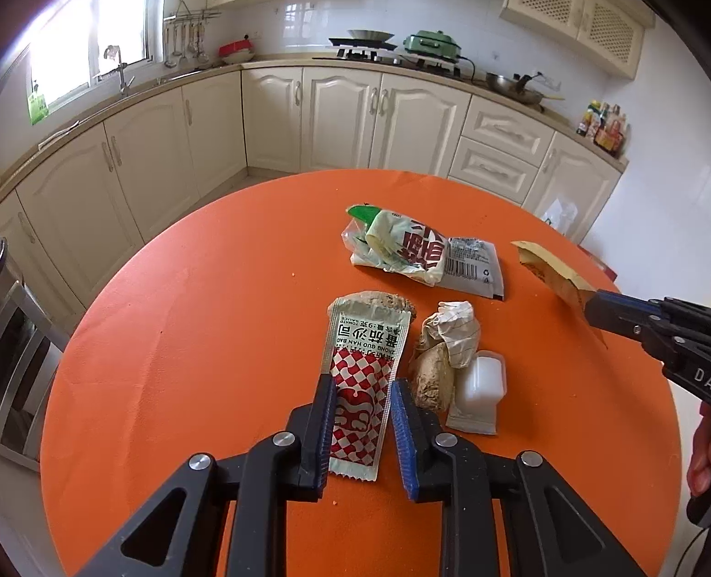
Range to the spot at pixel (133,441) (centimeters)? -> 10.1
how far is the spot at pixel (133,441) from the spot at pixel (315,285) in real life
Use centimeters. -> 14.4
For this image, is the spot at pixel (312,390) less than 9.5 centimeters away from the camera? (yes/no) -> no
